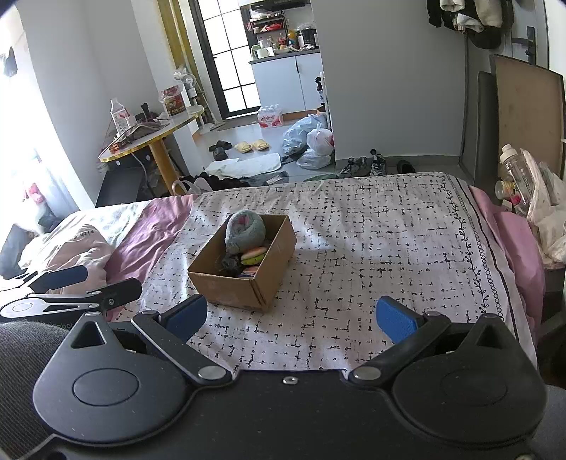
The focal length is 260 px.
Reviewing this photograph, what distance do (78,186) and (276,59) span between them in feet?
7.32

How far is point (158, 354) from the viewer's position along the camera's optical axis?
63mm

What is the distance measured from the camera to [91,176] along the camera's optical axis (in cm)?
147.0

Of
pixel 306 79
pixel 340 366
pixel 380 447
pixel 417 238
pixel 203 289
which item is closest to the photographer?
pixel 380 447

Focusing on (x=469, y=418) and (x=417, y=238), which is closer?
(x=469, y=418)

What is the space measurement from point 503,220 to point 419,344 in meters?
0.72

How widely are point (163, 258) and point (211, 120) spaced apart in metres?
3.10

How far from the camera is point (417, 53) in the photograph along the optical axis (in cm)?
117.5

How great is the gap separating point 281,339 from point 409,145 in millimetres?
1636

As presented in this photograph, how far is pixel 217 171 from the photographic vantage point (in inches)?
82.13

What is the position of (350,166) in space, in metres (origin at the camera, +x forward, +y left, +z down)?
(1.621, -0.384, -0.437)

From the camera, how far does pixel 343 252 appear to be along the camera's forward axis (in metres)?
0.60

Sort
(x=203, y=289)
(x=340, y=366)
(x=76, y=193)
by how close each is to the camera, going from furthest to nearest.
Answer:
1. (x=76, y=193)
2. (x=203, y=289)
3. (x=340, y=366)

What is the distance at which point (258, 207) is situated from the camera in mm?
807

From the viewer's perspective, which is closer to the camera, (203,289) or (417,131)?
(203,289)

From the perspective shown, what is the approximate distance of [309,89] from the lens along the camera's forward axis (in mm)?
2527

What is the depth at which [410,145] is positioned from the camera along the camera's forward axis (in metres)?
1.61

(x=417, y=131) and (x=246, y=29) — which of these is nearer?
(x=417, y=131)

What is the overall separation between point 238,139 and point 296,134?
39.31 inches

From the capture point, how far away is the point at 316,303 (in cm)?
50.0

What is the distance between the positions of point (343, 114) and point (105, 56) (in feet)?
6.17

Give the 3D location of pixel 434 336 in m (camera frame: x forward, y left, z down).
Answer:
(0.070, -0.045, 0.032)

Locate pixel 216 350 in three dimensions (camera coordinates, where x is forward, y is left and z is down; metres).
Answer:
(0.465, 0.142, 0.225)
